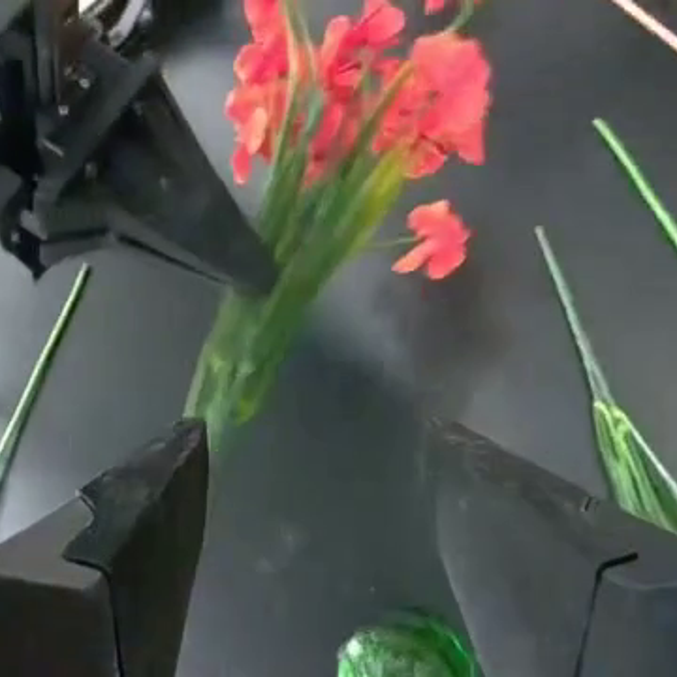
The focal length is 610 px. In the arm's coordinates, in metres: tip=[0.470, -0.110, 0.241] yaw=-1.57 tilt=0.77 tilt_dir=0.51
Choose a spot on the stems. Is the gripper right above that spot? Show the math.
Stems: pixel (273, 311)
Going straight down, the gripper lands at: (484, 504)
Gap right in the picture: about -0.048 m
Gap up in the picture: about 0.063 m
Picture right, in the arm's axes = (cos(yaw), sin(yaw)) = (cos(-1.57), sin(-1.57)) = (0.001, -1.000)
Picture up, in the arm's axes = (-sin(yaw), cos(yaw)) = (1.000, 0.001)
Move = gap right * picture right + gap up * picture up = -0.048 * (0.001, -1.000) + 0.063 * (1.000, 0.001) = (0.063, 0.048) m
Target = tip + move = (0.470, -0.110) + (0.063, 0.048) = (0.533, -0.062) m
Length of the move = sqrt(0.063^2 + 0.048^2) = 0.079 m
Lined up (within 0.02 m)? 0.079 >= 0.02, so no
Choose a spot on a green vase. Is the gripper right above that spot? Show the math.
Green vase: pixel (405, 647)
Going straight down, the gripper lands at: (484, 504)
Gap right in the picture: about -0.035 m
Gap up in the picture: about -0.063 m
Picture right, in the arm's axes = (cos(yaw), sin(yaw)) = (cos(-1.57), sin(-1.57)) = (0.001, -1.000)
Picture up, in the arm's axes = (-sin(yaw), cos(yaw)) = (1.000, 0.001)
Move = gap right * picture right + gap up * picture up = -0.035 * (0.001, -1.000) + (-0.063) * (1.000, 0.001) = (-0.063, 0.035) m
Target = tip + move = (0.470, -0.110) + (-0.063, 0.035) = (0.407, -0.075) m
Length of the move = sqrt((-0.063)^2 + 0.035^2) = 0.072 m
Lined up (within 0.02 m)? 0.072 >= 0.02, so no
